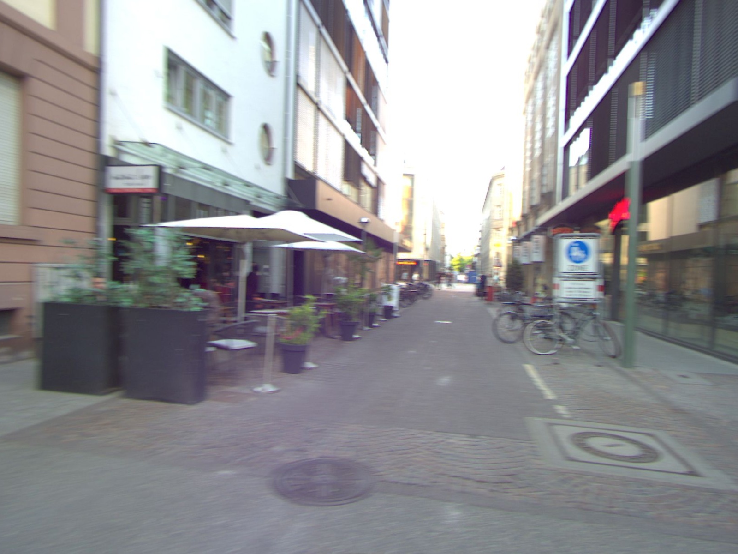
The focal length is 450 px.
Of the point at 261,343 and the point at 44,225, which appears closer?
the point at 44,225

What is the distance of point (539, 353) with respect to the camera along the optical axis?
827 centimetres

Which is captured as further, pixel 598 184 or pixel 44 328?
pixel 598 184

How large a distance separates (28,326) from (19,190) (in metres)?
1.97

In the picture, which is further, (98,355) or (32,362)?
(32,362)

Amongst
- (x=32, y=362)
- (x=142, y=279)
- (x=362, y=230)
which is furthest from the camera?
(x=362, y=230)

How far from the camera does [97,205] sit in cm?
779

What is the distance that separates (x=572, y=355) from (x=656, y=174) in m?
6.28

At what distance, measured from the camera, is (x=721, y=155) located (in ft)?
31.9

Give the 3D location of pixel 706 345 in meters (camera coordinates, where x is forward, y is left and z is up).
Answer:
(8.48, -6.22, -1.21)

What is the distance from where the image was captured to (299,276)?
18.7 meters

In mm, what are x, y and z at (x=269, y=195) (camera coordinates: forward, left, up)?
(15243, 3345, 2639)

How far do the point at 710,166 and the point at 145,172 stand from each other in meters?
12.0

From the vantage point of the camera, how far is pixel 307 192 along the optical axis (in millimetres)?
16266

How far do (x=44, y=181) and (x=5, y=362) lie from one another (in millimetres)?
2683

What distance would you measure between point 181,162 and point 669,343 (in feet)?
37.1

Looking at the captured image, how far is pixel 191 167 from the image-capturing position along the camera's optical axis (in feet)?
35.8

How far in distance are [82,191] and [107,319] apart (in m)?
3.77

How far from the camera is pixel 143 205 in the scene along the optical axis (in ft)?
31.7

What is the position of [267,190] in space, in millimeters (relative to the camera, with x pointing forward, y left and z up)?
(15125, 3405, 2766)

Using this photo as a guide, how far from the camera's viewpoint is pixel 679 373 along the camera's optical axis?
6.92 m

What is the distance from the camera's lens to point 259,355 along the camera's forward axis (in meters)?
7.78

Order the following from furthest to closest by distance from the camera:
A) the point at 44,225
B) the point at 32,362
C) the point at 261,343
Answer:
the point at 261,343, the point at 44,225, the point at 32,362
